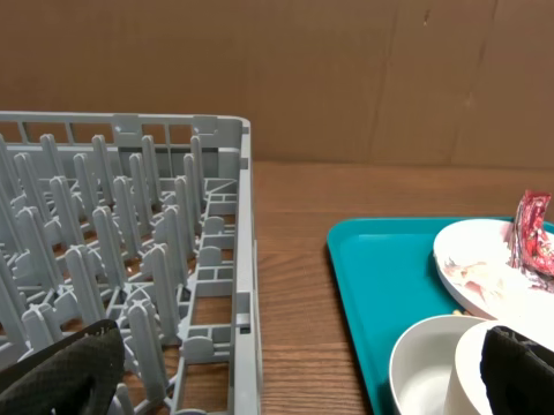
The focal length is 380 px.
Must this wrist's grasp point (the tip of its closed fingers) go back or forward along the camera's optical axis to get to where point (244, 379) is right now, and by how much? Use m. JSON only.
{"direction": "forward", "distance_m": 0.062}

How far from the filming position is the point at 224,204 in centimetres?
44.3

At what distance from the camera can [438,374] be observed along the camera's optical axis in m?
0.265

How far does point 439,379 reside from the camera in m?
0.263

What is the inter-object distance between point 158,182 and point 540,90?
59.1 centimetres

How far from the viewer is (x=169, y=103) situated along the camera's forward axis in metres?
0.574

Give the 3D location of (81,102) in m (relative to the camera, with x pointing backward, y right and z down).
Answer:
(-0.575, -0.288, -0.156)

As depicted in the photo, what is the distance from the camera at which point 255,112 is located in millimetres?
580

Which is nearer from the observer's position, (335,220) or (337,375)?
(337,375)

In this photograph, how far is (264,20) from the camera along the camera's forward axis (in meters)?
0.514

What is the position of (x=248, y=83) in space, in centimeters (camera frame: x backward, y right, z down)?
(-55.8, -4.1, -18.3)

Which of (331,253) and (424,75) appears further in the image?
(424,75)

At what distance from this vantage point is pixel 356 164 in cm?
62.3

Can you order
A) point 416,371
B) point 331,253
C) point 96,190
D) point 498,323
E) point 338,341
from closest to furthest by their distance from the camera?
1. point 498,323
2. point 416,371
3. point 338,341
4. point 331,253
5. point 96,190

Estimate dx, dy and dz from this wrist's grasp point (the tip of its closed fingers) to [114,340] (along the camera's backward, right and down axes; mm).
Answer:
(1, -46, -1)

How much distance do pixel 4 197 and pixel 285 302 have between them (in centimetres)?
28.0

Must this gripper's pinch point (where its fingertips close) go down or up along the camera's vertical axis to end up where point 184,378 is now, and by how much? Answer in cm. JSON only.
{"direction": "down", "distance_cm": 8.5}

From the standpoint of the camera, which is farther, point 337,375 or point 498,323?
point 337,375

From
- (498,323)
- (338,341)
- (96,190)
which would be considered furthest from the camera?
(96,190)

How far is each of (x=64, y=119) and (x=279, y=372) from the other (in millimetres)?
390

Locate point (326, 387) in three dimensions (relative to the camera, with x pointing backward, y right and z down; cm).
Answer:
(-26.6, 3.6, 13.0)

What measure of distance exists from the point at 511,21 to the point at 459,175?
235 mm

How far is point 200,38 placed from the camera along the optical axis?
1.728 feet

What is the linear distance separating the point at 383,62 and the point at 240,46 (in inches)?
8.20

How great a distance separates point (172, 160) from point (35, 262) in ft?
0.702

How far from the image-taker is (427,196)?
530mm

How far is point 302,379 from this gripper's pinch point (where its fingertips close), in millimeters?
200
